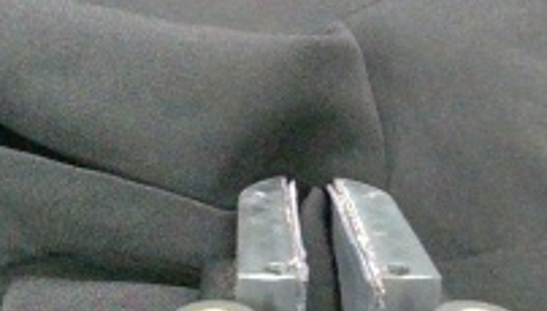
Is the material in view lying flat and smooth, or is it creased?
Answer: It is creased, with raised folds.
How far from the camera would you say pixel (223, 39) is (inches)? Digits only.
Answer: 4.7
Does pixel (388, 79) appear deeper in the image than the spot @ (93, 98)?
Answer: yes
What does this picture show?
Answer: A gripper's two grey metallic jaws are positioned at a dark grey fabric with folds and creases that fills the view.
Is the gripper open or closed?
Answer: Nearly closed, with a narrow gap
